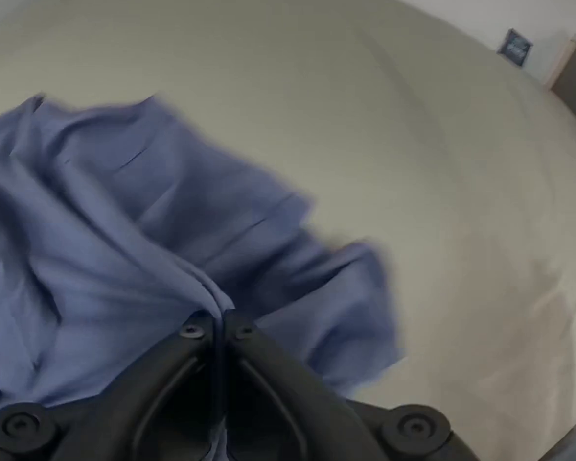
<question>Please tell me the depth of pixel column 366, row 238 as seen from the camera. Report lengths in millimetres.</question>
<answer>Approximately 225 millimetres</answer>
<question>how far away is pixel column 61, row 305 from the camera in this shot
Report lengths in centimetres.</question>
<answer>Approximately 12.9 centimetres</answer>
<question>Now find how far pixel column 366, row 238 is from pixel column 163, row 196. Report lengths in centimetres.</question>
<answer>Approximately 16.0 centimetres</answer>
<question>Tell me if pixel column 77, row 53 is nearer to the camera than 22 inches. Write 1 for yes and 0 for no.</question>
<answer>1</answer>
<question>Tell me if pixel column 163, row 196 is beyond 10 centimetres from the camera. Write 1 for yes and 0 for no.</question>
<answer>1</answer>
